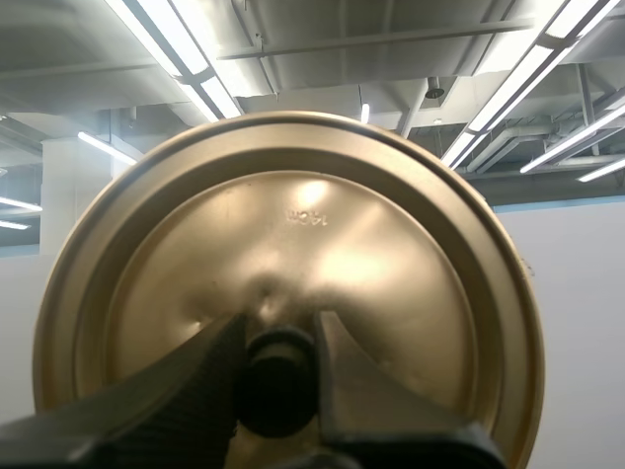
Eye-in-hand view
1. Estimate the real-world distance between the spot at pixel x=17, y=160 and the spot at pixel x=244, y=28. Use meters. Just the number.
3.14
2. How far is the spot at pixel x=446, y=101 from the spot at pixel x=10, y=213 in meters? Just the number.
4.67
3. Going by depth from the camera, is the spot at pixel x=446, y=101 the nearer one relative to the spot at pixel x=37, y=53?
no
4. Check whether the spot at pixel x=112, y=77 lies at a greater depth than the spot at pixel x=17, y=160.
no
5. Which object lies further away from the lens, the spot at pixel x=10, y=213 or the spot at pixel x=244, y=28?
spot at pixel x=10, y=213
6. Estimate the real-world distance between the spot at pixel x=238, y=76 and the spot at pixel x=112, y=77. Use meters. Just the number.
0.80
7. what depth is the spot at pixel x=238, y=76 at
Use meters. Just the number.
2.49
